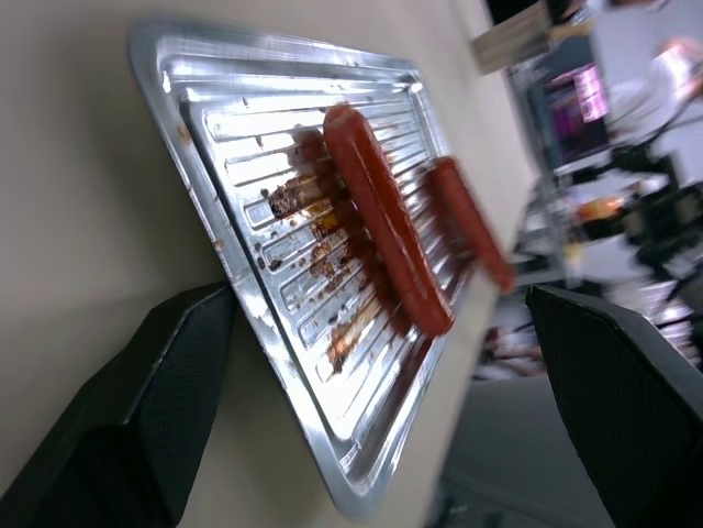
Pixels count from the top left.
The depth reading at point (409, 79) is 9.6 inches.
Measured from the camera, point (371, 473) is 4.4 inches away.
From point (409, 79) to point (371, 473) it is 8.2 inches.
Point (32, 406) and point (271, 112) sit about 3.7 inches from each other.
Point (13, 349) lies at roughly 2.7 inches from the camera.
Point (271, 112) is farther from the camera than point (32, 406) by 2.3 inches.
